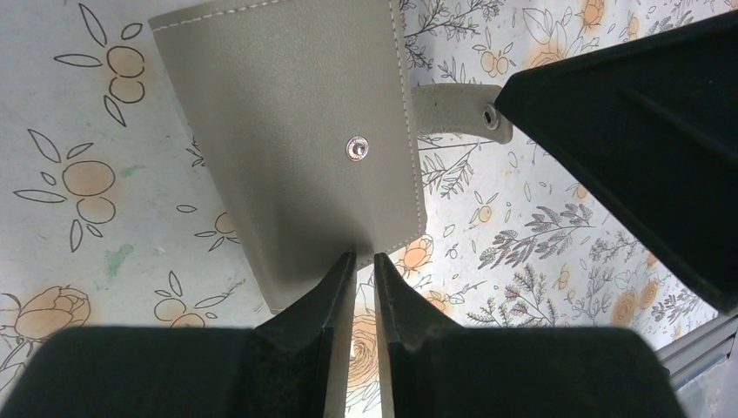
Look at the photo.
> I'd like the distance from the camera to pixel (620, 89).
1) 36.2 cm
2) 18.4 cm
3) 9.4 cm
3
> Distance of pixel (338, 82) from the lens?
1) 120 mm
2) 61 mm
1
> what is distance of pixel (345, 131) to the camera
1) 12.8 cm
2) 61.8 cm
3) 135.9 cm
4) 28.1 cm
1
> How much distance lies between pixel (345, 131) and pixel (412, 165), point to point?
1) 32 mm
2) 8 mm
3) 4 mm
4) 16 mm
1
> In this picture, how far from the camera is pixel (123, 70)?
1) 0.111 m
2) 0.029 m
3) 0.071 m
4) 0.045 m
1
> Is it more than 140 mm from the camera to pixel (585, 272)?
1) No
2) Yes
2
